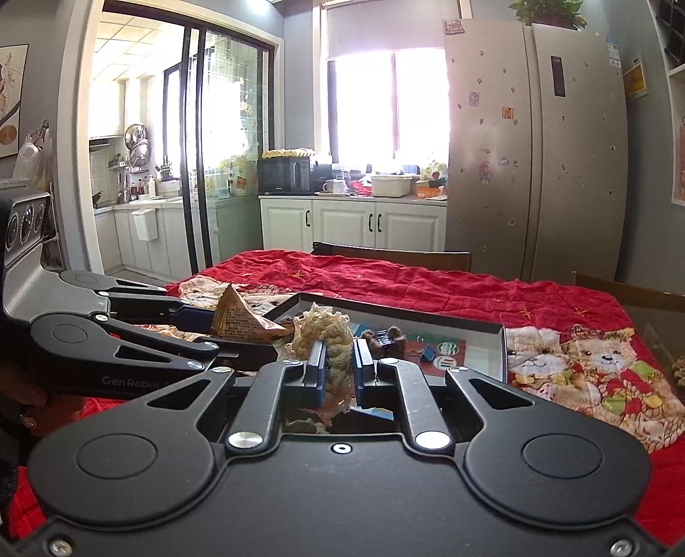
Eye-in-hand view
How far away from the viewer does the box at (407, 315) sit?
About 1.4 feet

Estimate, in the real 3D scene, the distance from the packet at (240, 319) to the box at (407, 315).
About 1.0 feet

Need the farther of the surface at (342, 109) and the packet at (240, 319) from the camera.
The surface at (342, 109)

